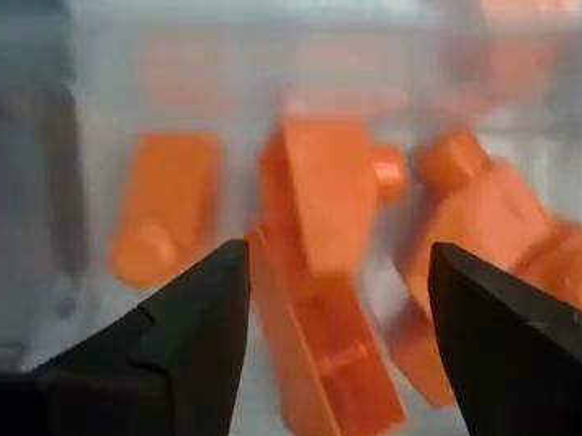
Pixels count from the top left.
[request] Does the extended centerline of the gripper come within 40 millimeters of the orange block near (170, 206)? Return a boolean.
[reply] False
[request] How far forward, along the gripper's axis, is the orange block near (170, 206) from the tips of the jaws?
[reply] 9.5 centimeters
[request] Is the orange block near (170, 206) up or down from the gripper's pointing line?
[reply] Down
